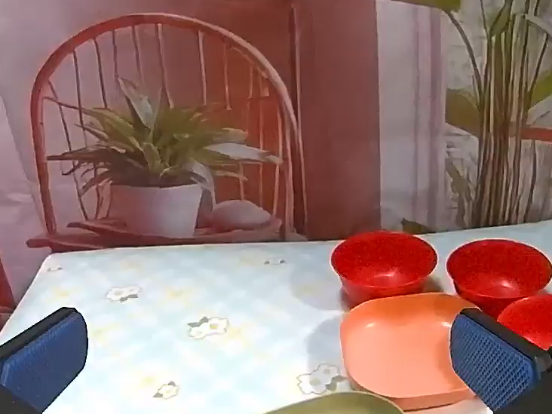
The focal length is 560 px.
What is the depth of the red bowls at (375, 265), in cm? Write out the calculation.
True size: about 11.4 cm
Opposite edges: (336, 274), (436, 253)
Size in pixels = sqrt((436 - 336)^2 + (274 - 253)^2) = 102 px
Depth = focal length * true size / size in pixels = 560 * 11.4 / 102 = 62.6 cm
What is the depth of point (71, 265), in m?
0.750
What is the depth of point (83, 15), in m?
0.735
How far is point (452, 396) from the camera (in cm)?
43.0
